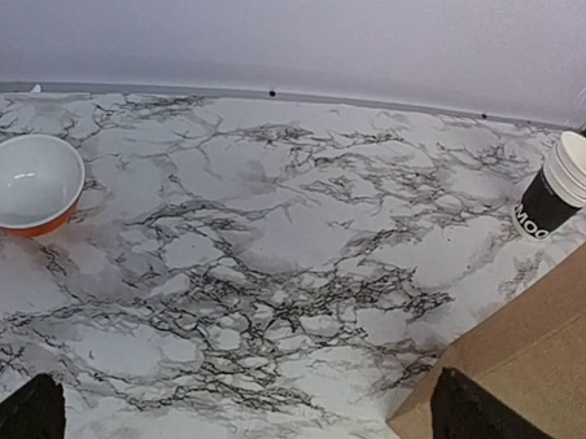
Along the direction of approach, how far does the brown bag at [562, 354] lie ahead of the tips?
5.8cm
Side offset from my fingertips to the brown bag?
Right: 16.8cm
